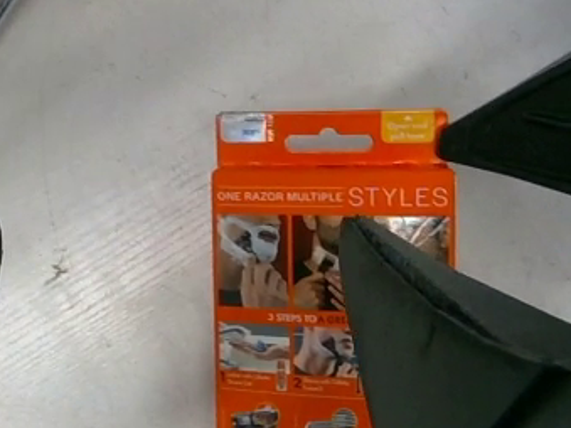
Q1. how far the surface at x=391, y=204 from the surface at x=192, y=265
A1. About 4.6 inches apart.

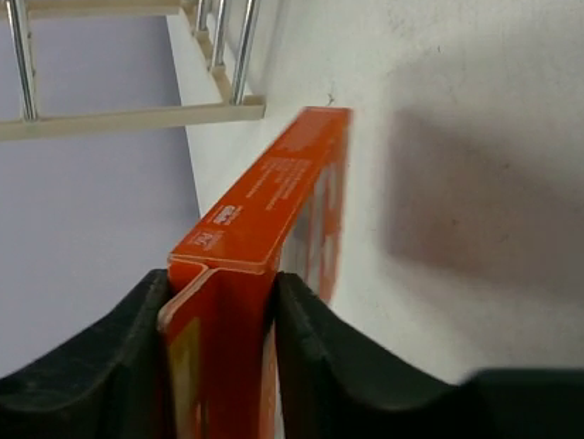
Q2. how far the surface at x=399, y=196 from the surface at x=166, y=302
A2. About 8.1 inches apart.

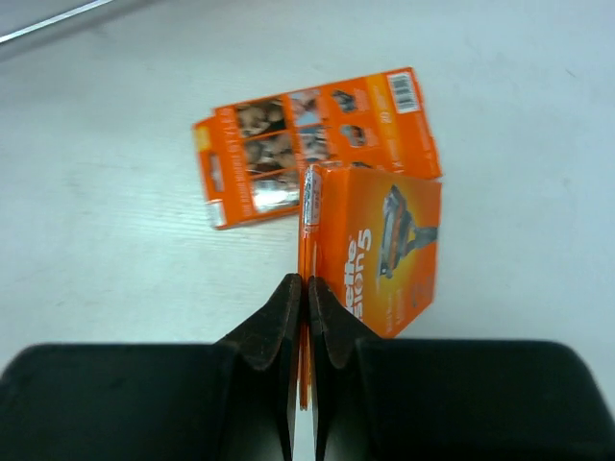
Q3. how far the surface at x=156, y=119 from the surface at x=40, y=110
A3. About 4.1 inches apart.

